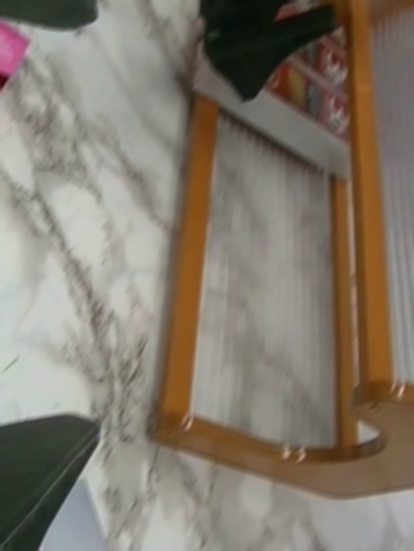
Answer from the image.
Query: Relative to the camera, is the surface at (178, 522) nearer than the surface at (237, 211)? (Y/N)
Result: Y
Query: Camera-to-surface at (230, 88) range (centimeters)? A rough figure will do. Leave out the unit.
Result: 59
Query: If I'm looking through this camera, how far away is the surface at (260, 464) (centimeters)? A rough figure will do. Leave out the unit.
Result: 49
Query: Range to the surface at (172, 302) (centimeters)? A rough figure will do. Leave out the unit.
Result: 51
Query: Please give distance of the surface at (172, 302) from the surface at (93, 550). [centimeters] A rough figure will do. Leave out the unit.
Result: 20
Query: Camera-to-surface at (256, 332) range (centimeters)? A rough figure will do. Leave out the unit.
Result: 56
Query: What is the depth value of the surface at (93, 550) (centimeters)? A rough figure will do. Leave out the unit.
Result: 37
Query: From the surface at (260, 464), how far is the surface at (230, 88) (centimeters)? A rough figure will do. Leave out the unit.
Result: 31
